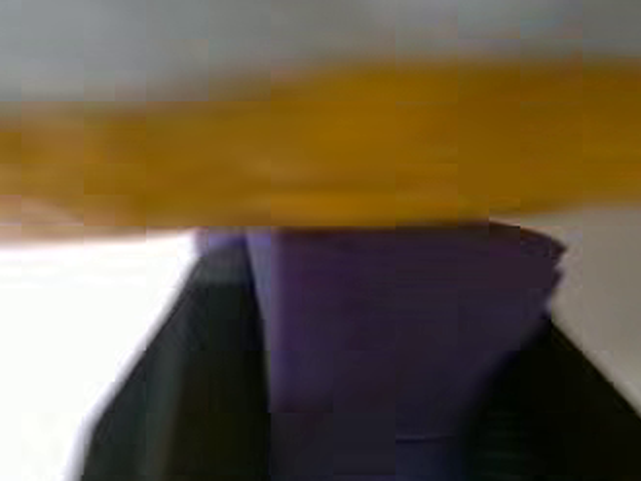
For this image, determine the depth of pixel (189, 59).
The depth is 71 mm.
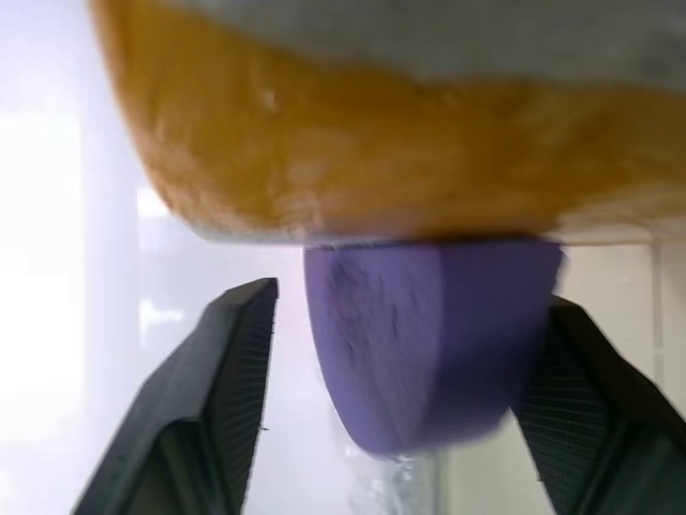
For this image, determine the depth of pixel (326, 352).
The depth is 135 mm.
